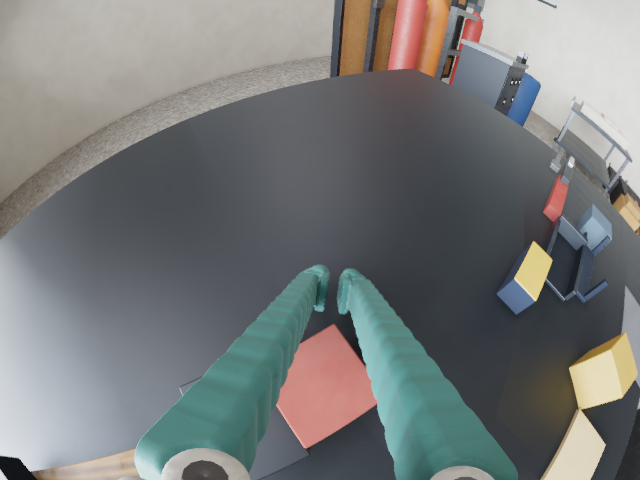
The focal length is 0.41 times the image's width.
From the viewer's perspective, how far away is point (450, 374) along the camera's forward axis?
10.21 inches

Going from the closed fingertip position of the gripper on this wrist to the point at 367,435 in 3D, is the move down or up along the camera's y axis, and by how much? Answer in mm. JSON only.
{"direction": "down", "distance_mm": 154}

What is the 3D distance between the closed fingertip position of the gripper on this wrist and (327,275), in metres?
0.032

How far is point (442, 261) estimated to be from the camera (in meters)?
0.358

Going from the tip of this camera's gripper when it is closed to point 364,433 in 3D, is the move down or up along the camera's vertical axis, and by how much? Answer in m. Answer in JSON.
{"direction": "down", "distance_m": 0.151}

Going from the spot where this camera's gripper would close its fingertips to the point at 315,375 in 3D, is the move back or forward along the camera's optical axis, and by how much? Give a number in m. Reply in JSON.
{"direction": "back", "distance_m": 0.106}

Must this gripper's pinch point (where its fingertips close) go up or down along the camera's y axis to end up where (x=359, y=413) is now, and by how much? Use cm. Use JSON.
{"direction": "down", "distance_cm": 8.2}

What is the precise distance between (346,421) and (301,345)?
2.96 inches

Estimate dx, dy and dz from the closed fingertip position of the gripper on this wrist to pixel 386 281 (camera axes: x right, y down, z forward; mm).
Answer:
(73, -1, 39)

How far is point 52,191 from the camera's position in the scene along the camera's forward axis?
1691mm

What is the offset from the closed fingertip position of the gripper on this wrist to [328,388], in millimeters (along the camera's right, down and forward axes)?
(-9, 63, -112)

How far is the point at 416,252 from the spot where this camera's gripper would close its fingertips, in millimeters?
150

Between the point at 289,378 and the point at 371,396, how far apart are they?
0.069 metres

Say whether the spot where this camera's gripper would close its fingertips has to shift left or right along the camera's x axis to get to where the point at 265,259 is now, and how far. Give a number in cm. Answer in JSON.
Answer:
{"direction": "left", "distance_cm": 9.1}

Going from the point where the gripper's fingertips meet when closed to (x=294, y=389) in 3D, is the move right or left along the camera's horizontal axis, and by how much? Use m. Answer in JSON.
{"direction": "left", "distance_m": 0.036}

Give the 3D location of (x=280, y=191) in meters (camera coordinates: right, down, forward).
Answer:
(-0.067, -0.082, 0.432)

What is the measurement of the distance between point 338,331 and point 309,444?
0.101 m

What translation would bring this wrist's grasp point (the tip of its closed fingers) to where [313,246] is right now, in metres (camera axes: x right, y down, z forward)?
(-0.025, -0.047, 0.069)

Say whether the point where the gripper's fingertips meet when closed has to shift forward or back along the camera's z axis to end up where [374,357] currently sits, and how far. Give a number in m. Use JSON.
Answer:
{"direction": "back", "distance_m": 0.166}

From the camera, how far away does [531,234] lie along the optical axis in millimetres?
402
